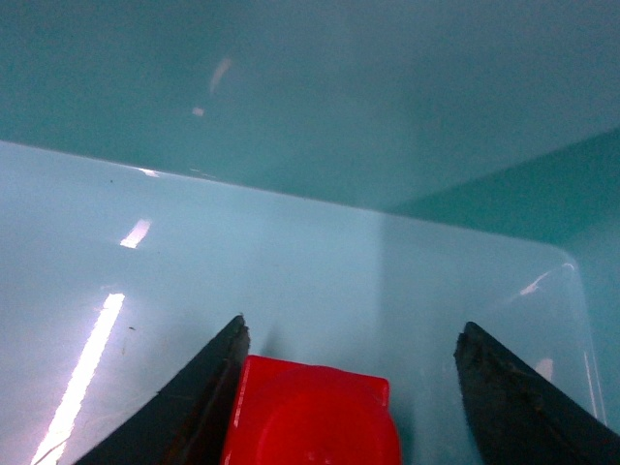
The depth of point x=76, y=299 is 12 centimeters.
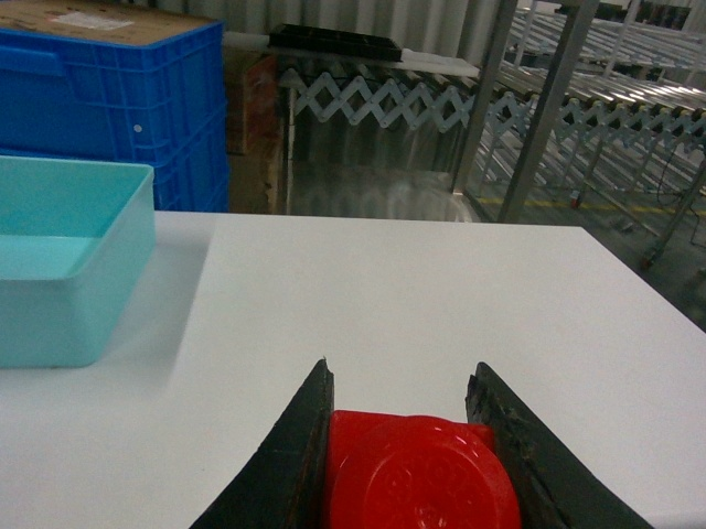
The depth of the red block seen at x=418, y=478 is 7 centimeters.
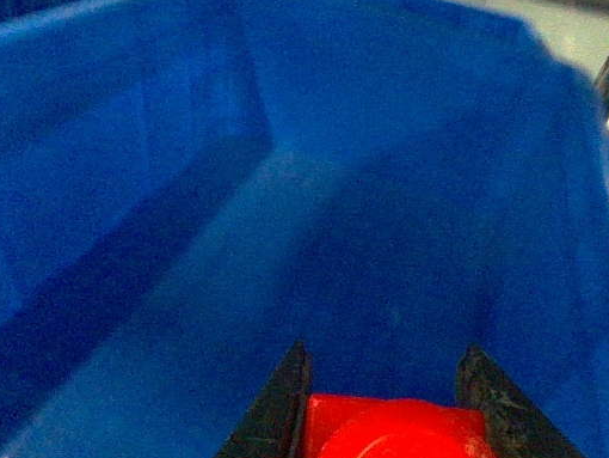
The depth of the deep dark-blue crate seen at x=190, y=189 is 45 centimeters.
